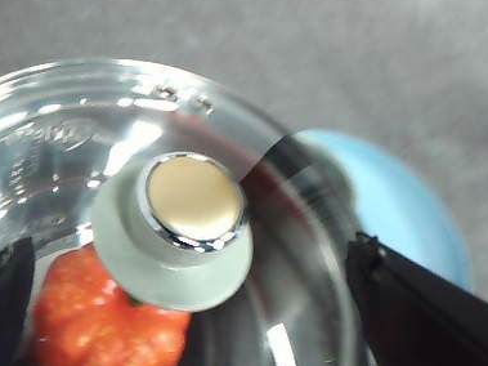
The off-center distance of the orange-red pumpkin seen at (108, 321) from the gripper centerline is 0.04 metres to the left.
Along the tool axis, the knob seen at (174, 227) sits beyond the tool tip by 0.08 metres.
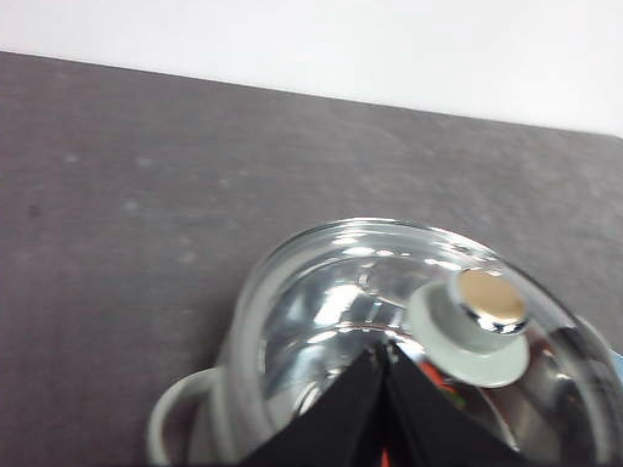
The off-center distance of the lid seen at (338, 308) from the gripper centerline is 0.03 metres to the left.
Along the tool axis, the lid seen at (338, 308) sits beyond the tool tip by 0.22 metres.
